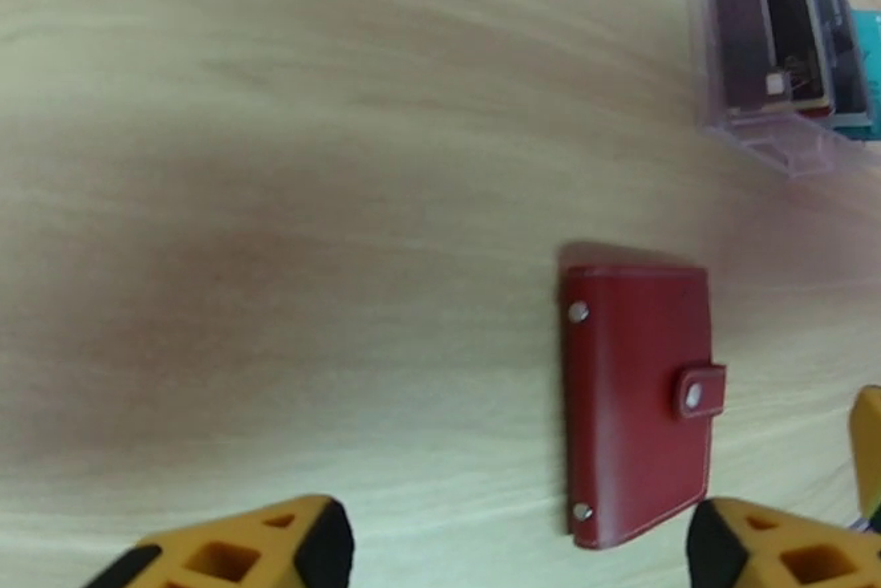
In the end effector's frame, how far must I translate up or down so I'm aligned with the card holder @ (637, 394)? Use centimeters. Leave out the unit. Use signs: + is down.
+5.2
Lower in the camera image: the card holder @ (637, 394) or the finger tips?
the finger tips
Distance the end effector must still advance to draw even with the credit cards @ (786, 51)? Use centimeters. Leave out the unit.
20.2
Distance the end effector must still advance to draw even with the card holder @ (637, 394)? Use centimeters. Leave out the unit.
9.2
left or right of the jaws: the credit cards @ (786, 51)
right
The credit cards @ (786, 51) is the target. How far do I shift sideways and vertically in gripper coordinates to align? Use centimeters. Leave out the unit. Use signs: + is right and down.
+13.8, -6.3
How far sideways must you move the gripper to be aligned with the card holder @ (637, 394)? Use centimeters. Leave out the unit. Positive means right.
+4.5
